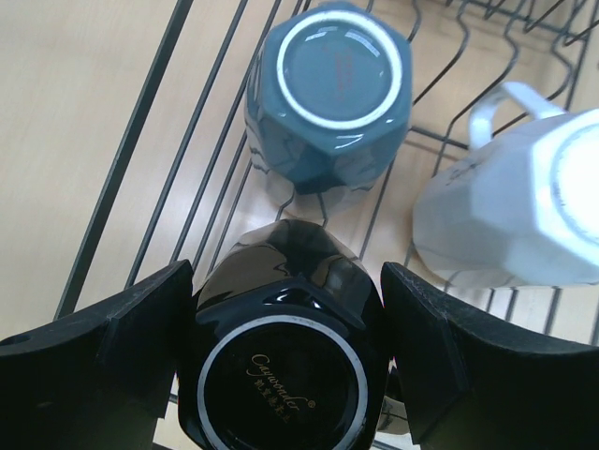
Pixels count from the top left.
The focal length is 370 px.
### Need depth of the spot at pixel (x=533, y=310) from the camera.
10.1 in.

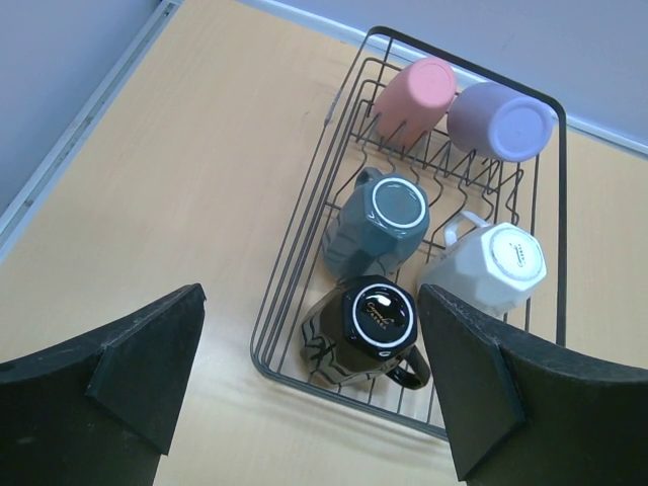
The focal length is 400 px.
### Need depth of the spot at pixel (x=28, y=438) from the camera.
2.5 in.

